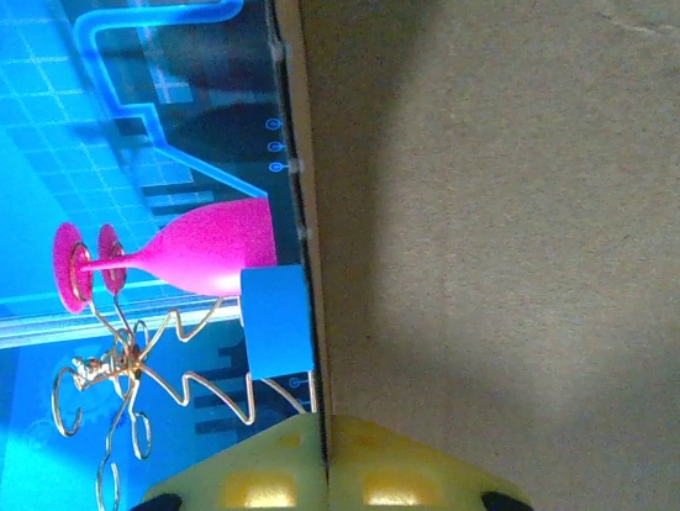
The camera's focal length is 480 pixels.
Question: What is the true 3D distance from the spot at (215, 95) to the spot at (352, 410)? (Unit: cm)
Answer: 45.5

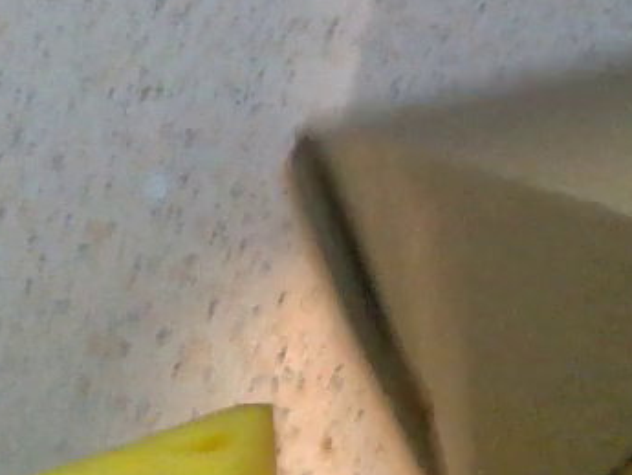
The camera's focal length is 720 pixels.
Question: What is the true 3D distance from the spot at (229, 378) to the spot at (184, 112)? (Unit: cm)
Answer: 7.8

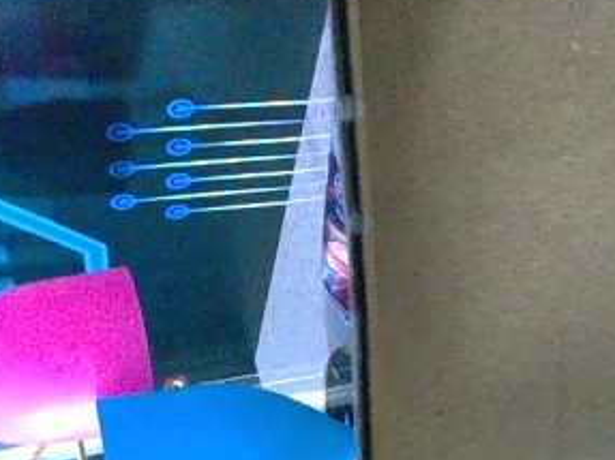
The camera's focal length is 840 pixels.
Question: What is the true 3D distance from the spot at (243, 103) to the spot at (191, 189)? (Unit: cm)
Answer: 9.1

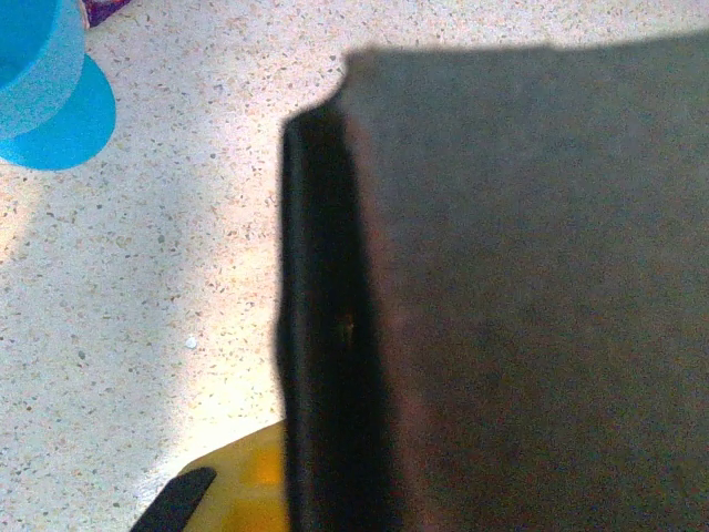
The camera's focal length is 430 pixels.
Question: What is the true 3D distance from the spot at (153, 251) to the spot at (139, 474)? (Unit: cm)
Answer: 15.1

